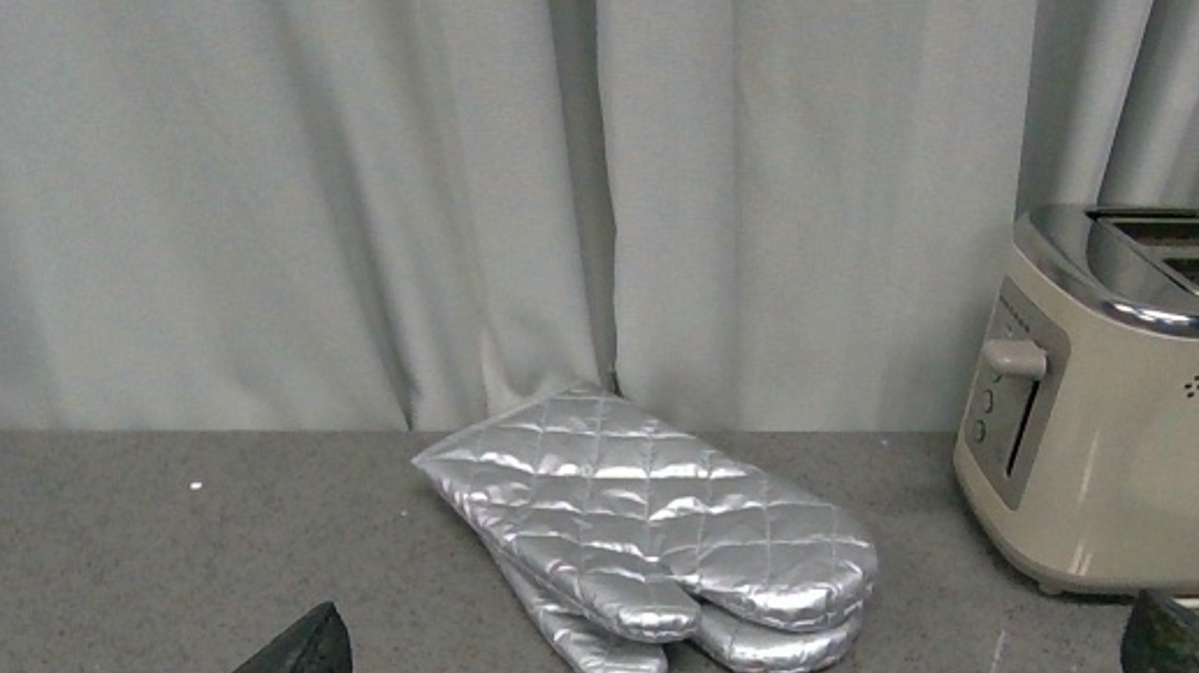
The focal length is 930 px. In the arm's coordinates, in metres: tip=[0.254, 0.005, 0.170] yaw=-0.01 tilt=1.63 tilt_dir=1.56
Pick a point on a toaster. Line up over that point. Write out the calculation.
Toaster: pixel (1174, 418)
Where the gripper would land: below the image
Gap right in the image ≈ 0.260 m
Gap up in the image ≈ 0.335 m
Image right, in the arm's axes = (cos(yaw), sin(yaw)) = (cos(-0.01), sin(-0.01)) = (1.000, -0.010)
Image up, in the arm's axes = (-sin(yaw), cos(yaw)) = (0.010, 1.000)
Move = gap right × image right + gap up × image up = 0.260 × (1.000, -0.010) + 0.335 × (0.010, 1.000) = (0.263, 0.332) m
New position = tip + move = (0.254, 0.005) + (0.263, 0.332) = (0.517, 0.337) m
Length of the move = √(0.263² + 0.332²) = 0.424 m
Already lined up (within 0.02 m)? 0.424 ≥ 0.02, so no
